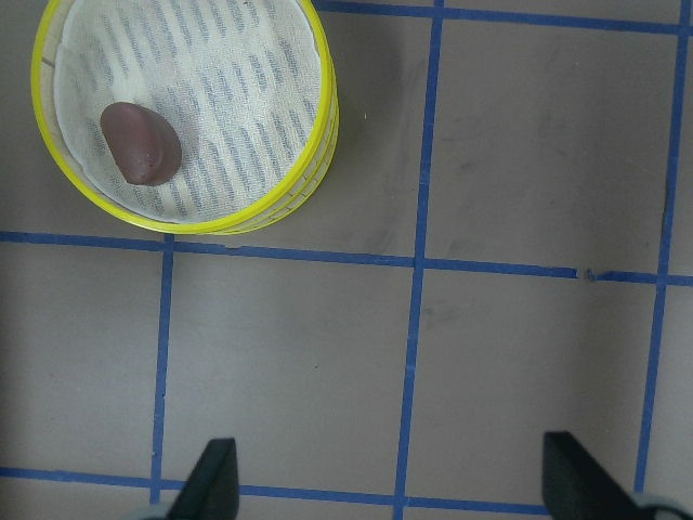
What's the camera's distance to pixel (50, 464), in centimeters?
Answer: 49.9 centimeters.
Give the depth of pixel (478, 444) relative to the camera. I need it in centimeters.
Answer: 49.5 centimeters.
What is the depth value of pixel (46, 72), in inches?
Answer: 14.1 inches.
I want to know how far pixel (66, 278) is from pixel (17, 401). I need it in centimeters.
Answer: 13.4 centimeters.
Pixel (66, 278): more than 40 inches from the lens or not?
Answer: No.
